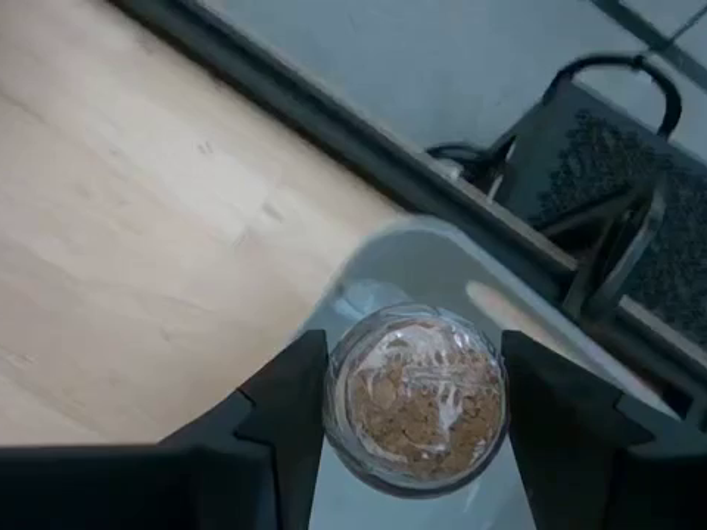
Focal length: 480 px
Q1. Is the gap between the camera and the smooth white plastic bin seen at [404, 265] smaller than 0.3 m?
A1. Yes

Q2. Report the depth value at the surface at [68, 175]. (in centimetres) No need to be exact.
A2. 22 cm

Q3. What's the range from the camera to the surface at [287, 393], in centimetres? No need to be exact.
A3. 7 cm

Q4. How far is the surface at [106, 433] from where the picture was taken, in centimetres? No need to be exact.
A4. 20 cm

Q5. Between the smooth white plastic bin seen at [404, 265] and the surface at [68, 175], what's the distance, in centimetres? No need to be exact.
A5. 16 cm

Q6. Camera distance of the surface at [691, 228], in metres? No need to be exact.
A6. 0.61 m

